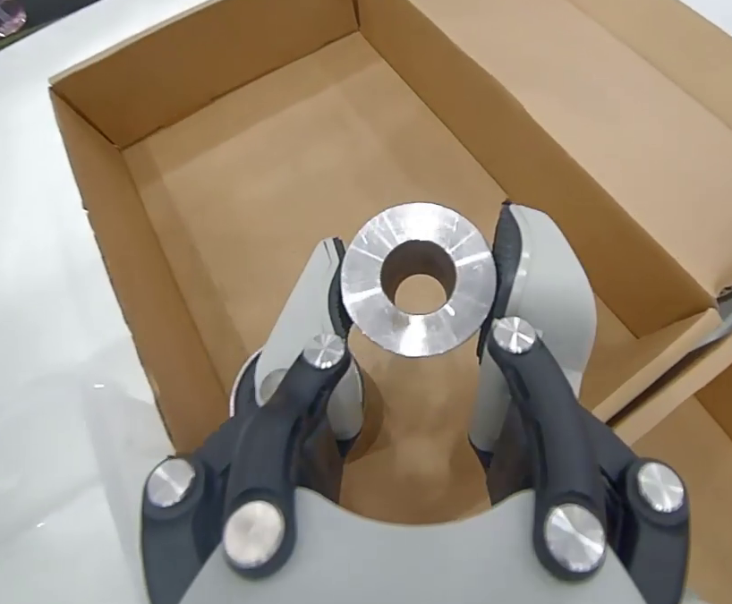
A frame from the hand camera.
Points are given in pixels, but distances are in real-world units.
Question: How far from the spot at pixel (651, 445) is the spot at pixel (373, 324)? Round it.
Answer: ~19 cm

Question: Depth of the spot at pixel (489, 182) from the viewer? Round it.
Answer: ~26 cm

Question: Tell me if the spot at pixel (651, 445) is farther away than the spot at pixel (285, 202). (yes/no)
Answer: No

